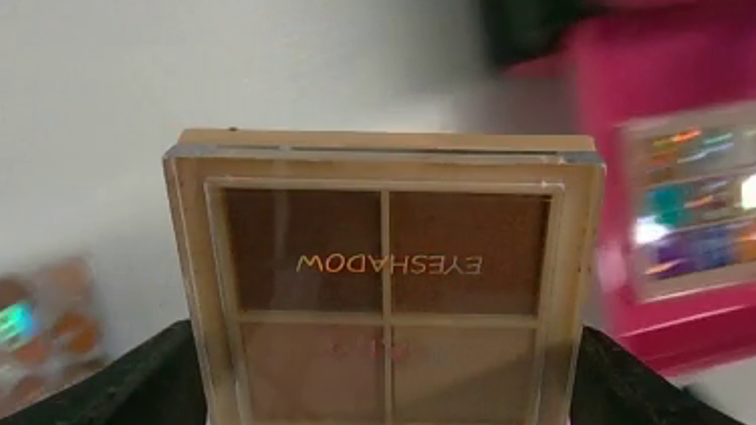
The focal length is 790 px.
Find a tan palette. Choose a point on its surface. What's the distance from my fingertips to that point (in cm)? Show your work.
Where the fingertips would meet: pixel (391, 339), depth ≈ 14.9 cm
Tan palette: pixel (390, 285), depth ≈ 12.6 cm
Forward = object depth − fingertip depth = 12.6 − 14.9 = -2.3 cm
Right of the fingertips ≈ 0.1 cm
Down from the fingertips ≈ -1.1 cm
Total distance = √(forward² + right² + down²) = √((-2.3)² + 0.1² + (-1.1)²) = 2.6 cm
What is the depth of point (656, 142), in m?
0.304
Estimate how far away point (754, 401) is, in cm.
38.9
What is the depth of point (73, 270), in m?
0.334
